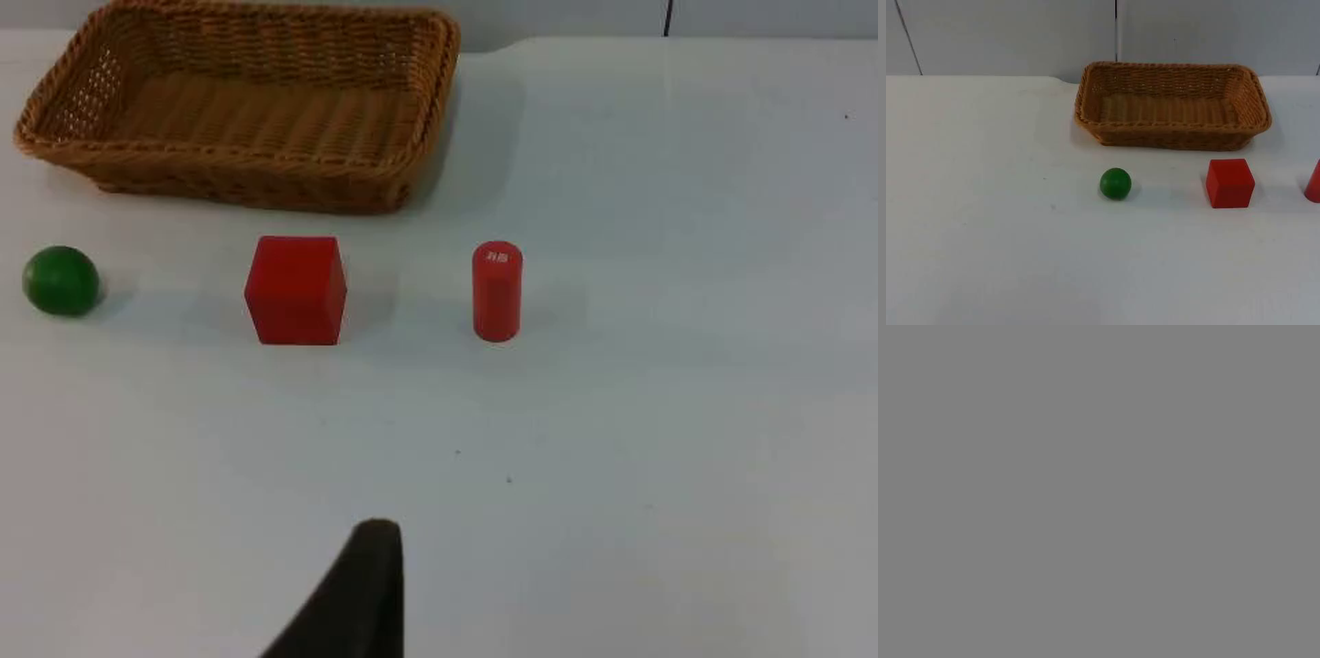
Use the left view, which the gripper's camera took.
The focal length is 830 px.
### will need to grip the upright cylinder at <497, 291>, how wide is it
2.9 centimetres

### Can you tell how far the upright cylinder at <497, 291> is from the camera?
47.8 centimetres

